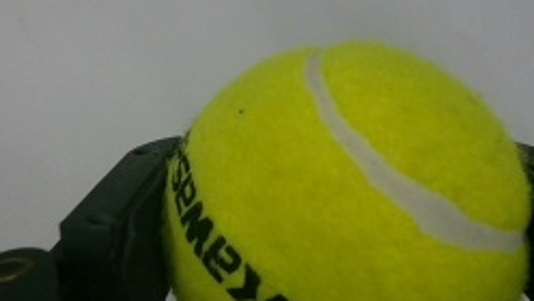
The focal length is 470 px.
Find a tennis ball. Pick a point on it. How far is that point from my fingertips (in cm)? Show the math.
Where the fingertips would meet: at (333, 168), depth: about 11.2 cm
Tennis ball: at (349, 205), depth: about 6.3 cm
Forward = object depth - fingertip depth = 6.3 - 11.2 = -4.9 cm
Right of the fingertips: about -0.2 cm
Down from the fingertips: about 0.2 cm
Total distance = sqrt(forward^2 + right^2 + down^2) = sqrt((-4.9)^2 + (-0.2)^2 + 0.2^2) = 4.9 cm
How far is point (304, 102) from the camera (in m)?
0.070
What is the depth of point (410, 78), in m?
0.074
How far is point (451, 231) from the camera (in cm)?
6.4
